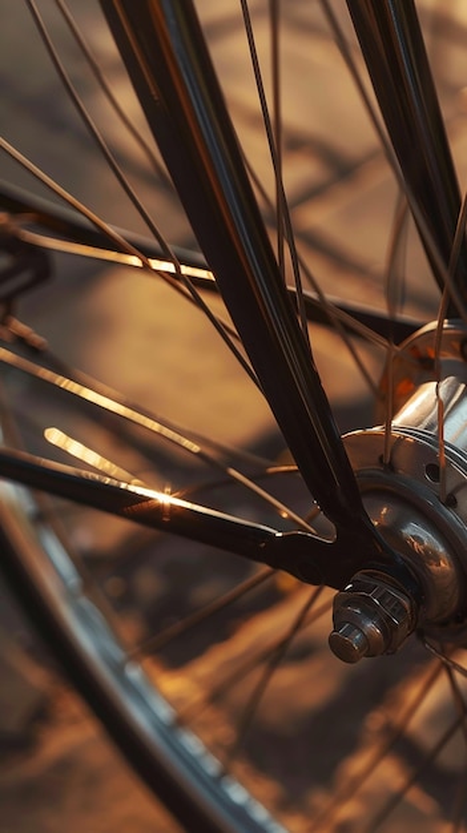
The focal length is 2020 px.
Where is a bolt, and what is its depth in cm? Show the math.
Pixel: (370, 618)
Edge pixels: (338, 656), (397, 587)
Size in pixels = sqrt((397 - 338)^2 + (656 - 587)^2) = 91 px
Real size ≈ 2.2 cm
Distance from the camera = focal length * real size / size in pixels = 2020 * 2.2 / 91 = 48.8 cm
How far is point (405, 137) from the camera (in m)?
0.52
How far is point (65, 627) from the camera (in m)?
0.72
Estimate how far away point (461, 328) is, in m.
0.53
